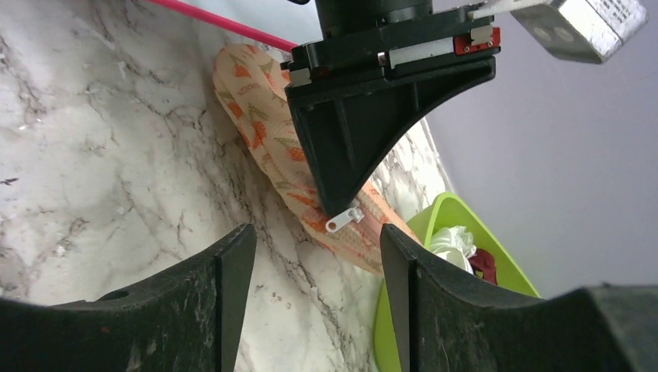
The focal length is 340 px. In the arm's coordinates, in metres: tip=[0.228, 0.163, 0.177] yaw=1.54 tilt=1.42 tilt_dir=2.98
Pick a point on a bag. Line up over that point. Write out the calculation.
Bag: pixel (250, 79)
Going straight down, the gripper lands at: (174, 289)
Offset right in the picture ≈ -0.001 m
Offset up in the picture ≈ 0.158 m
Picture right, in the arm's axes = (cos(yaw), sin(yaw)) = (cos(1.54), sin(1.54)) = (0.031, 1.000)
Picture up, in the arm's axes = (-sin(yaw), cos(yaw)) = (-1.000, 0.031)
Move = offset right × picture right + offset up × picture up = -0.001 × (0.031, 1.000) + 0.158 × (-1.000, 0.031) = (-0.158, 0.004) m
New position = tip + move = (0.228, 0.163) + (-0.158, 0.004) = (0.070, 0.167) m
Length of the move = √((-0.158)² + 0.004²) = 0.158 m
Lined up already (within 0.02 m)? 0.158 ≥ 0.02, so no
